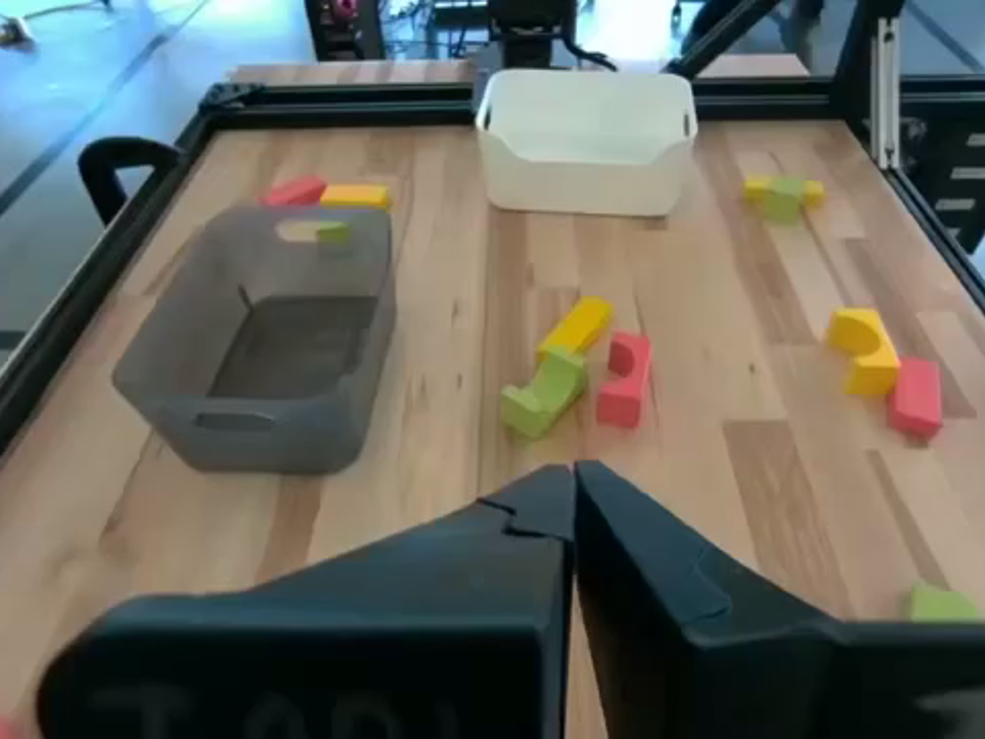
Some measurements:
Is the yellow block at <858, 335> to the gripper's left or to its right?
right
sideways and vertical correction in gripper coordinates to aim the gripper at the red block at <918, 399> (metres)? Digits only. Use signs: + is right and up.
[0.263, -0.110]
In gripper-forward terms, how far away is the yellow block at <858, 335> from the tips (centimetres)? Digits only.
36.6
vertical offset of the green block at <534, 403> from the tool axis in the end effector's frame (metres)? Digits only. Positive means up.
-0.110
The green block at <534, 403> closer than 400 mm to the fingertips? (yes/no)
Yes
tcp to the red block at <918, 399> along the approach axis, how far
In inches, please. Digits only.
12.3
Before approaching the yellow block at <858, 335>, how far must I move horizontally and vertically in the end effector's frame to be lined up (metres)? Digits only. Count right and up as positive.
[0.244, -0.082]
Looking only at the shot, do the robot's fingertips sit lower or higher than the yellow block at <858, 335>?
Lower
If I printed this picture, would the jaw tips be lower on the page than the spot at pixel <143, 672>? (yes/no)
No
